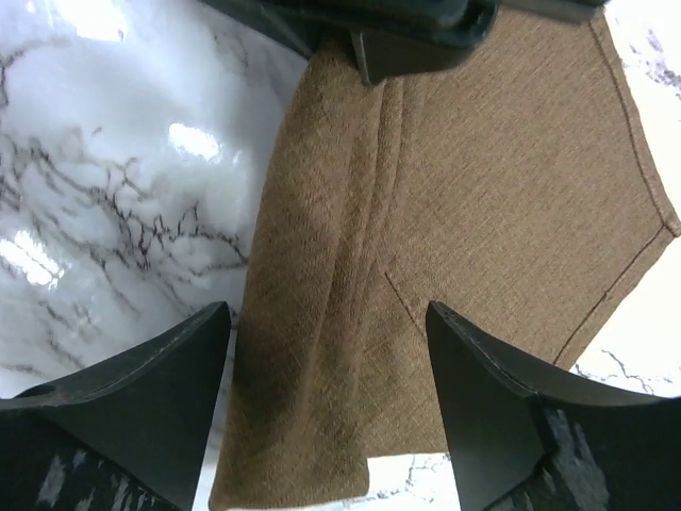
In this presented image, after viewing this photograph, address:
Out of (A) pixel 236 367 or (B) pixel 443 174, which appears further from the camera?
(B) pixel 443 174

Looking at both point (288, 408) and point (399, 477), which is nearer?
point (288, 408)

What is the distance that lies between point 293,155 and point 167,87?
53mm

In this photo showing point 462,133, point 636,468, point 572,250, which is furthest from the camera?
point 572,250

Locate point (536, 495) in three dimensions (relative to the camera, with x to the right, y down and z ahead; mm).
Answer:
(33, 41, 71)

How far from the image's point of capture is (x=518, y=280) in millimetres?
213

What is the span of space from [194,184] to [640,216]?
0.245 m

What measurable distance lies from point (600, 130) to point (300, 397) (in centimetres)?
20.4

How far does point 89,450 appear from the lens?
0.067 meters

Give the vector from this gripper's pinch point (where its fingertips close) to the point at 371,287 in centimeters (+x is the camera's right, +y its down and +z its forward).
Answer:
(1.8, -0.7, 2.1)

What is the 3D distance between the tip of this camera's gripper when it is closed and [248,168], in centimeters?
6.0

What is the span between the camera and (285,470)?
14.6 cm

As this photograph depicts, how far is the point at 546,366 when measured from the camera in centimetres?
8.8

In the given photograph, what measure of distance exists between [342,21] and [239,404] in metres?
0.119

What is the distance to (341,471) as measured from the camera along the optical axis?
0.514 ft

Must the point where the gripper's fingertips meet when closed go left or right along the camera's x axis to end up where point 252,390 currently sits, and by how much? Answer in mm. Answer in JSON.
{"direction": "left", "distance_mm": 24}

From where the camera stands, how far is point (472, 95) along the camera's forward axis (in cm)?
18.4

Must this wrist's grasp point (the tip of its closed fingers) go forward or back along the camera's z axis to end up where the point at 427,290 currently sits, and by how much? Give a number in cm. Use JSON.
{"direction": "forward", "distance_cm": 4.2}

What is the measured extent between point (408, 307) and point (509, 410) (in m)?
0.109

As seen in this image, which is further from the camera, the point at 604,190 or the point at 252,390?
the point at 604,190

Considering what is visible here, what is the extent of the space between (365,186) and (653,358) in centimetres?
24.6

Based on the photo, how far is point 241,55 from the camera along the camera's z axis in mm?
146

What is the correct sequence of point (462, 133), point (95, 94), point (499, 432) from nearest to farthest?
1. point (499, 432)
2. point (95, 94)
3. point (462, 133)

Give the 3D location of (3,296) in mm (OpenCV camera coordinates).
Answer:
(-107, 12, 131)

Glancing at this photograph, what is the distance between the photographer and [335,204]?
0.444 ft

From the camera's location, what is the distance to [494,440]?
0.085 meters

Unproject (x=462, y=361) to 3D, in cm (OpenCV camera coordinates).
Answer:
(3.0, 2.6, 10.6)
